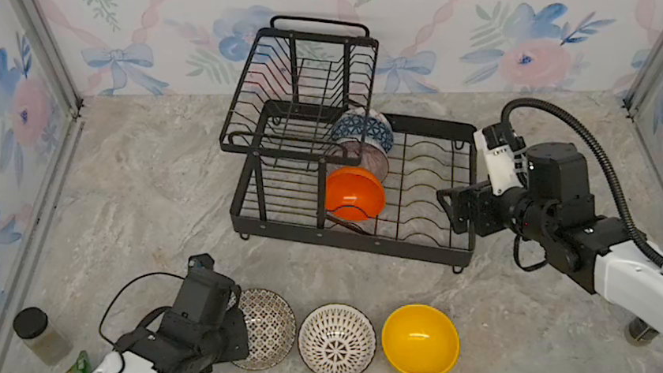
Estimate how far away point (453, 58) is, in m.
1.19
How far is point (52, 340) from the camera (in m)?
0.84
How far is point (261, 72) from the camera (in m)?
0.93
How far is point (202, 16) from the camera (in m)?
1.11
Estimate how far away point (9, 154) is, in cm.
104.5
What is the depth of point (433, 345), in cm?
87.3
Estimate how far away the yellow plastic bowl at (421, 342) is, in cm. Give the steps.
Edge pixels: (393, 314), (449, 370)
Physical size ≈ 11.0 cm
Apparent size = √((449 − 393)² + (370 − 314)²) = 79 px
Focal length ≈ 590 px
Depth = focal length × physical size ÷ apparent size = 590 × 11.0 ÷ 79 = 82.2 cm
